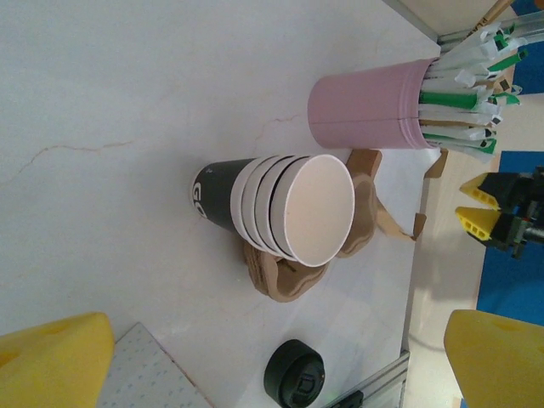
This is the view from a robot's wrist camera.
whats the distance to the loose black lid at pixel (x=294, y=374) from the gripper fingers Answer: approx. 41.4 centimetres
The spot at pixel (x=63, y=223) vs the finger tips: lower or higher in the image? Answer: higher
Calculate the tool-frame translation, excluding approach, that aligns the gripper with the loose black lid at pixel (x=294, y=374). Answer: 2.7 centimetres right / 33.6 centimetres down
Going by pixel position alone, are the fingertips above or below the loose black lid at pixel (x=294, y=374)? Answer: above
